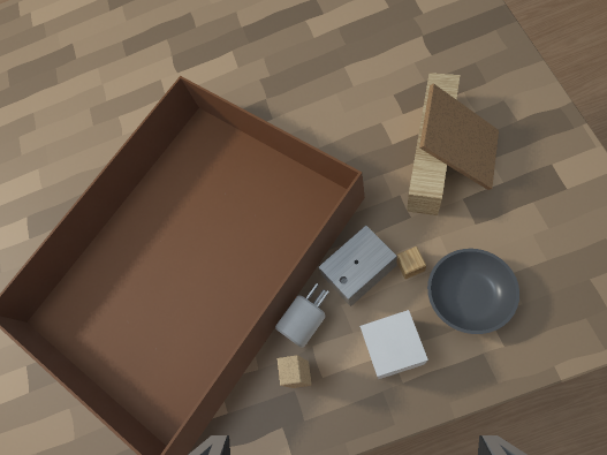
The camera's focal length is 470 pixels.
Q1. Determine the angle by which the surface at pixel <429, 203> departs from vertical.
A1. 0°

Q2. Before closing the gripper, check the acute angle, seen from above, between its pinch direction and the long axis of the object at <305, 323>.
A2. 53°

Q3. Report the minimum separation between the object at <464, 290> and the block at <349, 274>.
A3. 3.3 cm

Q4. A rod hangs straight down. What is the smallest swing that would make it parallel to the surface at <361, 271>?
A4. 90°

